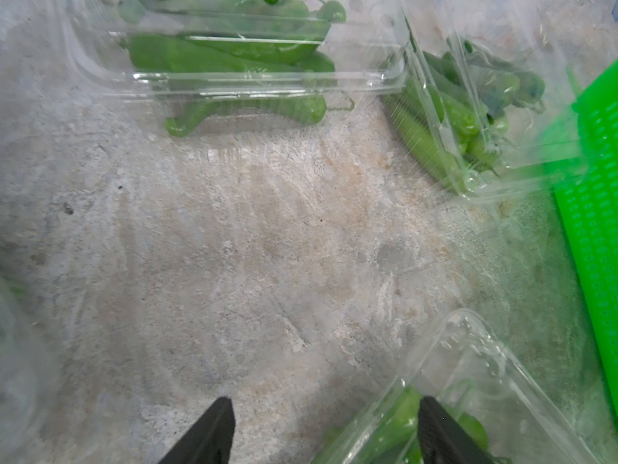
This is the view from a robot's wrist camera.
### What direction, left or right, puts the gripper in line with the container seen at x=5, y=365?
Left

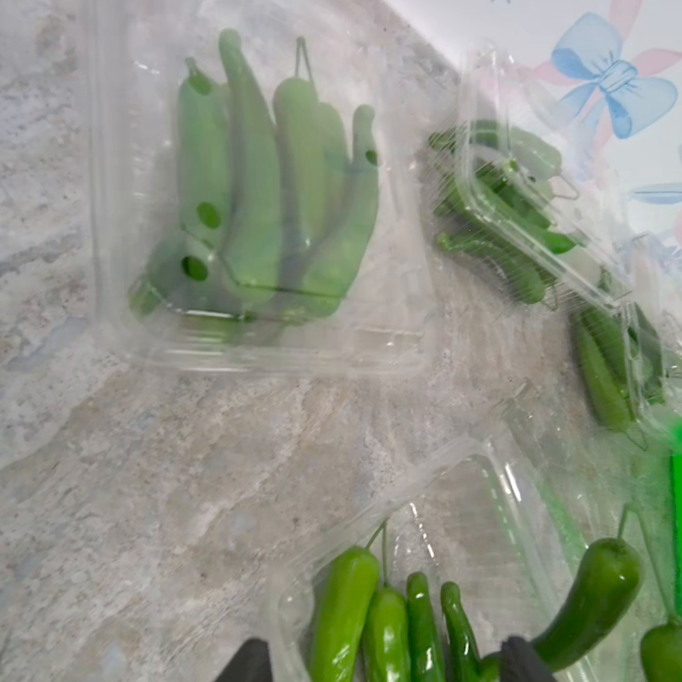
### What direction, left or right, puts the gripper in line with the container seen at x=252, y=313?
Left

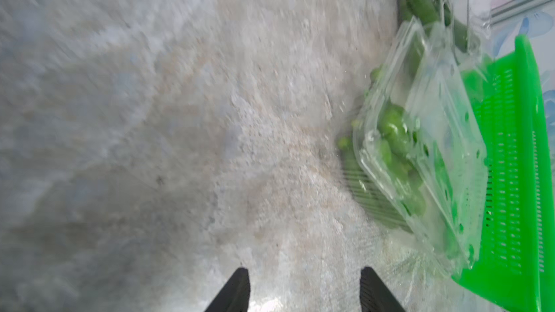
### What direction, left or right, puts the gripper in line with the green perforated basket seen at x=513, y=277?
Right

